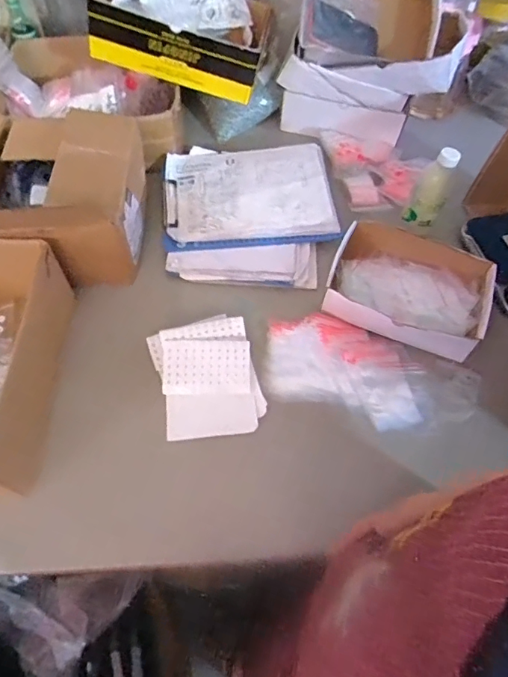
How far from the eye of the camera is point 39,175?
0.723 meters

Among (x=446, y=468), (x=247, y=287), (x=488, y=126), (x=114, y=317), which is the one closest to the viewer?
(x=446, y=468)

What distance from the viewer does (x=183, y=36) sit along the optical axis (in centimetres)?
79.0

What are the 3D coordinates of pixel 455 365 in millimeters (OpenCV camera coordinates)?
(305, 40, 693)

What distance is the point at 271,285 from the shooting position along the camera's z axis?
762 mm

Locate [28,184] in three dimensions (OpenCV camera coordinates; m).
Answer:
(-0.352, -0.240, 0.715)

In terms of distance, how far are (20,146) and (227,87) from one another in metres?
0.384

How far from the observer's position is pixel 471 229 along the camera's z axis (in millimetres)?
802

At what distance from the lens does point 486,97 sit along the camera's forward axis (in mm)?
1031

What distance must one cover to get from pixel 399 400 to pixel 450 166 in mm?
376

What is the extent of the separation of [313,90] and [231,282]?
0.449 m

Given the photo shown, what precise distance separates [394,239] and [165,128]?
46.3cm

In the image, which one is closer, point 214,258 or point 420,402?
point 420,402

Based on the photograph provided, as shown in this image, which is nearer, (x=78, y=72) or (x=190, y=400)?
(x=190, y=400)

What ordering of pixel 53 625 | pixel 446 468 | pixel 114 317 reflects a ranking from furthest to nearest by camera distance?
pixel 114 317 > pixel 446 468 > pixel 53 625

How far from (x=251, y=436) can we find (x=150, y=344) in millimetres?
205

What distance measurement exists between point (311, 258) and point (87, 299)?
0.371 m

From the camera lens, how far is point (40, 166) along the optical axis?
72.2 cm

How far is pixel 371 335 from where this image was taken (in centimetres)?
71.8

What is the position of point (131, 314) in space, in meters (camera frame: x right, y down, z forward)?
(-0.191, -0.038, 0.716)

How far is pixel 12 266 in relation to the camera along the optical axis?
2.345ft

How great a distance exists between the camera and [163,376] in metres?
0.657

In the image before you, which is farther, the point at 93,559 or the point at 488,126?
the point at 488,126
